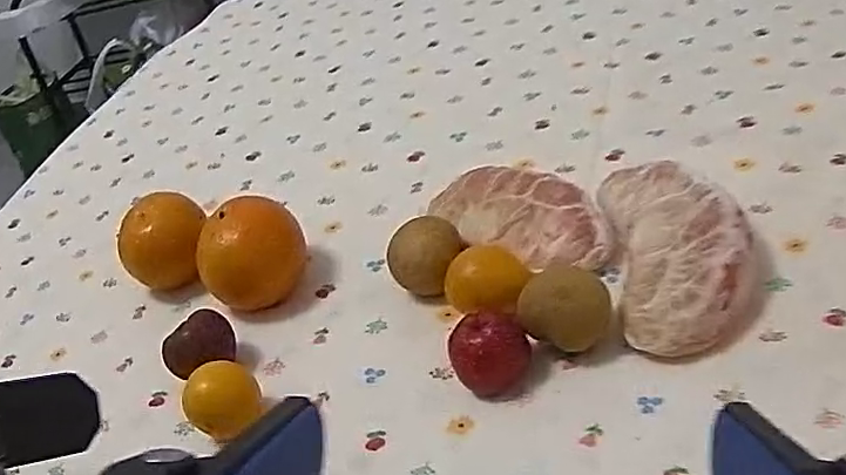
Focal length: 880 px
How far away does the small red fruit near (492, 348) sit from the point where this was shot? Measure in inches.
10 inches.

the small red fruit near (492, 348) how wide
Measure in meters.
0.02 meters.

